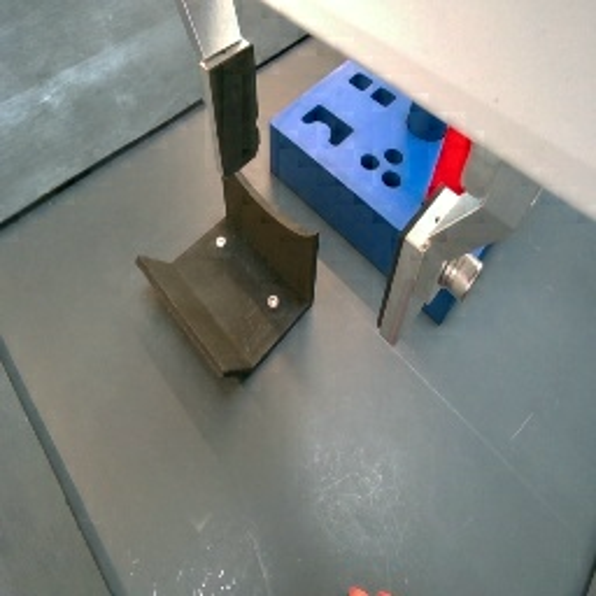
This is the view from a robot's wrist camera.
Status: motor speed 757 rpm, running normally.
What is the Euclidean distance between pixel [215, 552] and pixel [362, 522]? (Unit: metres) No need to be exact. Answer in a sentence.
Measured point to point, pixel [215, 552] and pixel [362, 522] are 0.11 m apart.
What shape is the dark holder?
It is an open, trough-like cradle with a flat base and raised sides.
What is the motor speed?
The motor speed is 757 rpm.
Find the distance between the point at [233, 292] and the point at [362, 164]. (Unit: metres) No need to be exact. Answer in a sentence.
The vector from the point at [233, 292] to the point at [362, 164] has a length of 0.16 m.
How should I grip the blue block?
By its flat opposite sides, if they fit.
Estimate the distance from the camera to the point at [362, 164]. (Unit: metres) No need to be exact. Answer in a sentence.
In camera coordinates, the point at [362, 164] has a depth of 0.37 m.
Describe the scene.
A two-fingered gripper is above a grey work surface. A dark, open cradle-like holder fixed with two screws sits near a blue block with variously shaped holes. Part of something red is visible beside the block.
